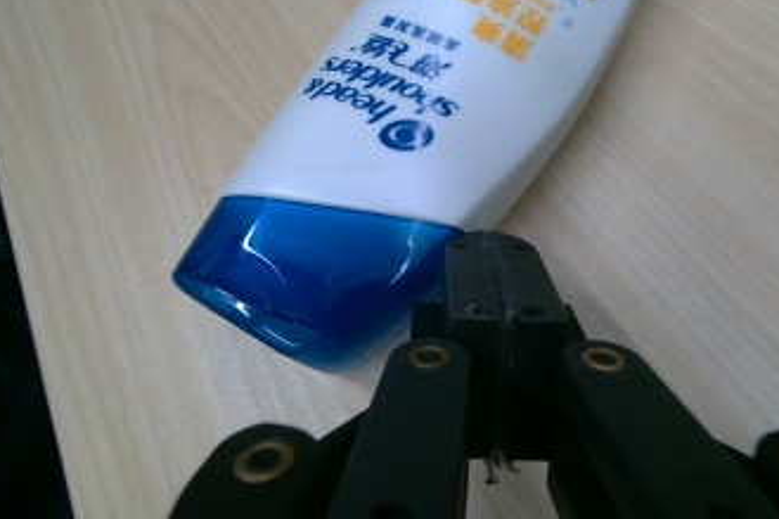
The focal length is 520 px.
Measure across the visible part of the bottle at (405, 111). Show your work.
Actual span ≈ 5.9 cm
Endpoints: (324, 50), (517, 196)
Apparent span = √((517 − 324)² + (196 − 50)²) = 242 px
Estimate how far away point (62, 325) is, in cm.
13.9
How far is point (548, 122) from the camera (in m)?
0.12
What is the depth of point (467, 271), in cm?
8.5
